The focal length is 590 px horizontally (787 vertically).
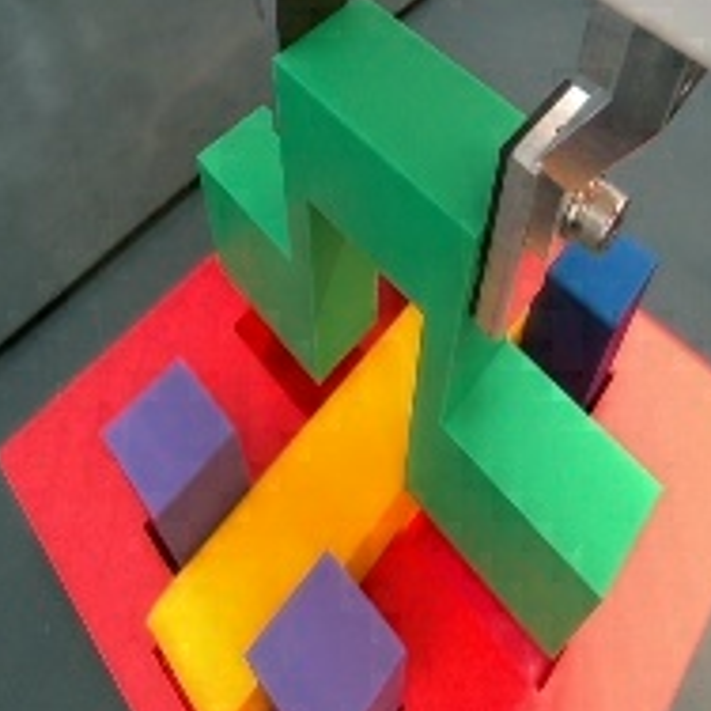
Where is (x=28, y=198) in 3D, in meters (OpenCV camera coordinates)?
(-0.184, -0.066, 0.329)

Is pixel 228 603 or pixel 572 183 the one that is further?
pixel 228 603

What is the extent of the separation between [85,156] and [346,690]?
0.950ft

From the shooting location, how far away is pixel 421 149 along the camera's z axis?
13.2 centimetres

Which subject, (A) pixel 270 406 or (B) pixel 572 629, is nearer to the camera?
(B) pixel 572 629

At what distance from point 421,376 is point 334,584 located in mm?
48

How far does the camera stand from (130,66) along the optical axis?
35.2 centimetres

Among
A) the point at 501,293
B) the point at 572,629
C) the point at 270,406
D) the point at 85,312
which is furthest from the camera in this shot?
the point at 85,312

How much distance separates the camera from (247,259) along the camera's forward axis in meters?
0.22

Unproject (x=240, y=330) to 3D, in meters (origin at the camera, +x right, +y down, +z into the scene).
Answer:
(-0.053, -0.009, 0.273)

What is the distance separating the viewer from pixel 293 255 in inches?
7.50

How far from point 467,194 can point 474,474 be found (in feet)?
0.22

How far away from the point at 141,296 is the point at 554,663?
0.26 m

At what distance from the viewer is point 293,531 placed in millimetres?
196

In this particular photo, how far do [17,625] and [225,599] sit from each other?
14.1 centimetres

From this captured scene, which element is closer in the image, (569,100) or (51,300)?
(569,100)

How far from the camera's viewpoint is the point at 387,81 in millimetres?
144

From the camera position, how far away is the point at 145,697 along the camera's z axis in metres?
0.20

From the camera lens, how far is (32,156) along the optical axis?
1.077ft

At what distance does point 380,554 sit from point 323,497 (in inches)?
1.33

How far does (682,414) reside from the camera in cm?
24.3

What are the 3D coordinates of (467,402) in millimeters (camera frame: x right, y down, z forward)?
(32, 10, 173)

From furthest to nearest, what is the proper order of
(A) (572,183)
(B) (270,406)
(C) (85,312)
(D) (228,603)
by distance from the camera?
1. (C) (85,312)
2. (B) (270,406)
3. (D) (228,603)
4. (A) (572,183)
